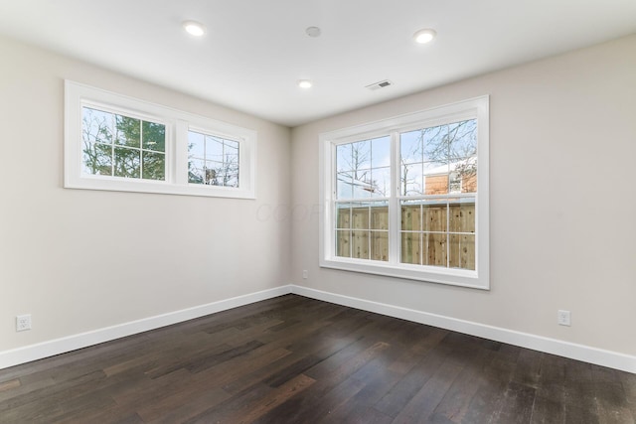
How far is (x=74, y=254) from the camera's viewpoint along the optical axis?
2.77 meters

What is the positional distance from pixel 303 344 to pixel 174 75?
2974mm

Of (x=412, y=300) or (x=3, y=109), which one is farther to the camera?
(x=412, y=300)

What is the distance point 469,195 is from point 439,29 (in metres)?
1.69

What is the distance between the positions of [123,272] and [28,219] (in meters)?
0.89

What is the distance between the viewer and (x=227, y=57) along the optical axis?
8.99 ft

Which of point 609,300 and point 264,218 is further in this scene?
point 264,218

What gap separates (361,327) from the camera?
3.34 metres

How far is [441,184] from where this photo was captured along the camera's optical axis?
347 cm

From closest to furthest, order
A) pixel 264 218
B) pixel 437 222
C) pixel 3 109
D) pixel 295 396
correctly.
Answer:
pixel 295 396 < pixel 3 109 < pixel 437 222 < pixel 264 218

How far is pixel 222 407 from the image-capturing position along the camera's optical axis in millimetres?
1939

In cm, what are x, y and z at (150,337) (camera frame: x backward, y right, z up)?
(-307, -169, -127)

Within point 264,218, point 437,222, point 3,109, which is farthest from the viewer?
point 264,218

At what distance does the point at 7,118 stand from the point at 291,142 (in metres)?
3.24

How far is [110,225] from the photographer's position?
9.85 ft

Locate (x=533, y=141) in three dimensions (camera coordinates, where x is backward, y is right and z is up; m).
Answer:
(-2.80, 1.98, 0.65)

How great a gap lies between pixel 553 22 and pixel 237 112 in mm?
3412

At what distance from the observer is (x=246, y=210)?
426 centimetres

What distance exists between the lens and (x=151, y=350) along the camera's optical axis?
9.11 ft

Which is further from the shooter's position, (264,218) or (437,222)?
(264,218)

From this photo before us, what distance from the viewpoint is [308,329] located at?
328cm

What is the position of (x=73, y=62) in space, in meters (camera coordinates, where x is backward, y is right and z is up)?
(-2.77, -2.24, 1.37)

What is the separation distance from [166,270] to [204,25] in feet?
8.21
